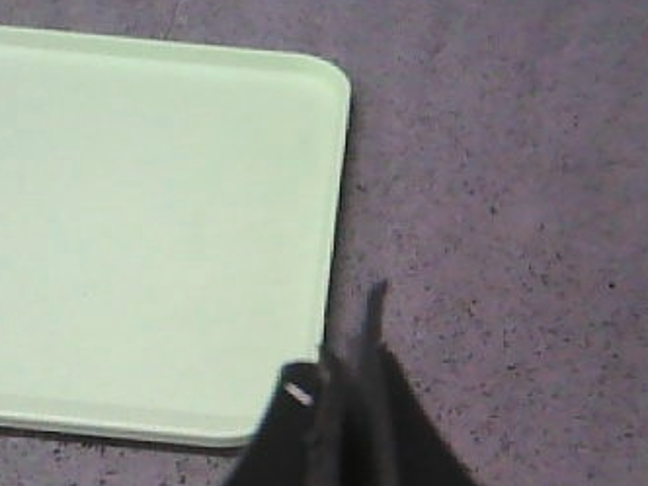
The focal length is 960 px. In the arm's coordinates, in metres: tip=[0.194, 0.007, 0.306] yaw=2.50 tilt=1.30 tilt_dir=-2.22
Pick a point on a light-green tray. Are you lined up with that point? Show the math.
Light-green tray: at (28, 229)
Where the gripper would land if lowered vertically: below the image
Gap right in the image ~ -0.135 m
Gap up in the image ~ 0.255 m
Image right, in the arm's axes = (cos(yaw), sin(yaw)) = (cos(2.50), sin(2.50)) = (-0.801, 0.598)
Image up, in the arm's axes = (-sin(yaw), cos(yaw)) = (-0.598, -0.801)
Move = gap right * image right + gap up * image up = -0.135 * (-0.801, 0.598) + 0.255 * (-0.598, -0.801) = (-0.044, -0.285) m
New position = tip + move = (0.194, 0.007) + (-0.044, -0.285) = (0.150, -0.278) m
Length of the move = sqrt((-0.044)**2 + (-0.285)**2) = 0.288 m
Lined up (within 0.02 m)? 0.288 >= 0.02, so no
